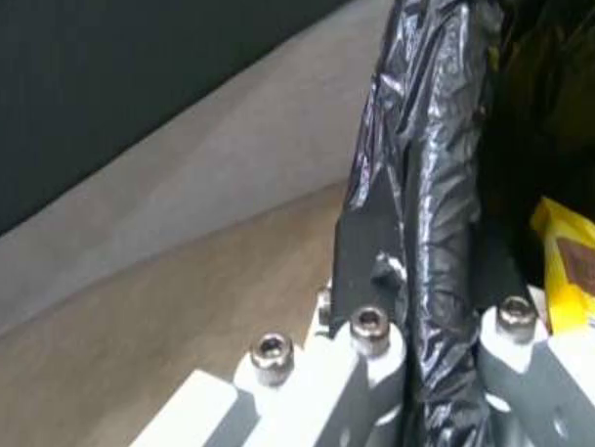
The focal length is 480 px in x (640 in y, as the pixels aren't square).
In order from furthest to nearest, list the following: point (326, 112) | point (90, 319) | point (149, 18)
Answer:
point (90, 319), point (326, 112), point (149, 18)

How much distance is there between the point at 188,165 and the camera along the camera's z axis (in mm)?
426

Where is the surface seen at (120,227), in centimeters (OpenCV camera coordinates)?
(-16.9, 0.3, 47.7)

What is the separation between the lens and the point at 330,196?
0.517m

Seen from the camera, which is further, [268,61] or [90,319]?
[90,319]

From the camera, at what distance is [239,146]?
42.2cm

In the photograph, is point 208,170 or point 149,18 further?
point 208,170

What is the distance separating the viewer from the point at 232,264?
1.710 ft

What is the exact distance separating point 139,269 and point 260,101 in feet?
0.775

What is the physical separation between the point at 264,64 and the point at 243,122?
0.049m

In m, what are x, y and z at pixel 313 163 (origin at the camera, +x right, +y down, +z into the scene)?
(0.017, -0.044, 0.468)

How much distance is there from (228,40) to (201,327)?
24.4cm

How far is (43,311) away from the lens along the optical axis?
559mm

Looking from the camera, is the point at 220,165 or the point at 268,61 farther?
the point at 220,165

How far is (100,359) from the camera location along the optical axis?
1.688ft

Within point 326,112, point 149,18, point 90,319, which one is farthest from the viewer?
point 90,319

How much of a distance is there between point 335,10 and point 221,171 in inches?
6.05

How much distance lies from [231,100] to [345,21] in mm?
102

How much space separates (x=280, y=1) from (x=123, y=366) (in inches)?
12.89

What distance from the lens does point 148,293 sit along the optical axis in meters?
0.532

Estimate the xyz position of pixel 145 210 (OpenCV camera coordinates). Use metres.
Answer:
(-0.141, -0.009, 0.459)

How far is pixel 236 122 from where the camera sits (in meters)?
0.402

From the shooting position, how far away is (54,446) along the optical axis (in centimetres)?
49.0
